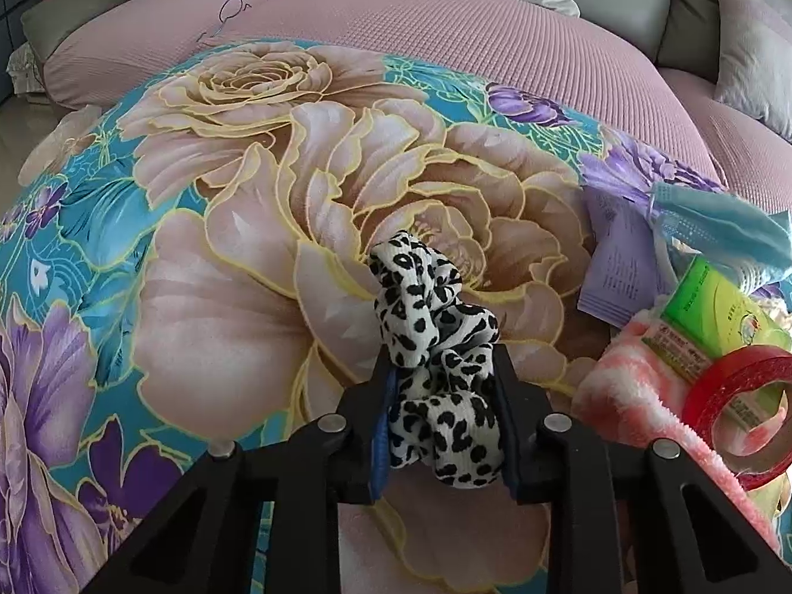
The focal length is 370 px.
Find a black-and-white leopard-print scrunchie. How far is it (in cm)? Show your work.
Location: (435, 329)
Edge pixels: (393, 364), (492, 355)
Size in the image = sqrt((492 - 393)^2 + (364 - 355)^2) = 99 px
True size: about 2.9 cm
Distance from the camera = focal length * true size / size in the image = 370 * 2.9 / 99 = 10.8 cm
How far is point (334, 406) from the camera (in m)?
0.124
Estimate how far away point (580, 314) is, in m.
0.160
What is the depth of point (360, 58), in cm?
28.8
